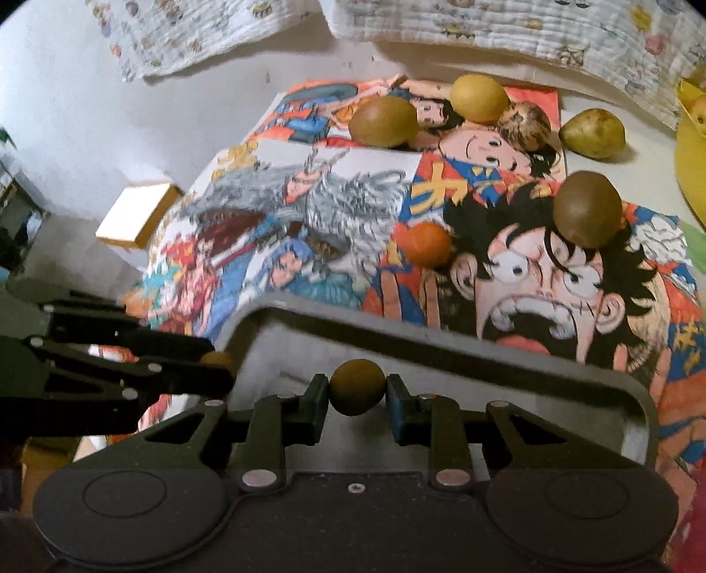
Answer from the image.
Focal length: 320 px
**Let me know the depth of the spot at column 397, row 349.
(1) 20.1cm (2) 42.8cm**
(1) 20.1cm

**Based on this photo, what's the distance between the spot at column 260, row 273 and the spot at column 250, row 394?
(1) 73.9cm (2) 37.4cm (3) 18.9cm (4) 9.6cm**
(4) 9.6cm

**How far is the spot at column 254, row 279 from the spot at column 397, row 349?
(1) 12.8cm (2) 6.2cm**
(1) 12.8cm

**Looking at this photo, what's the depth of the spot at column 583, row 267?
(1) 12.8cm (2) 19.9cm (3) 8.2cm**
(2) 19.9cm

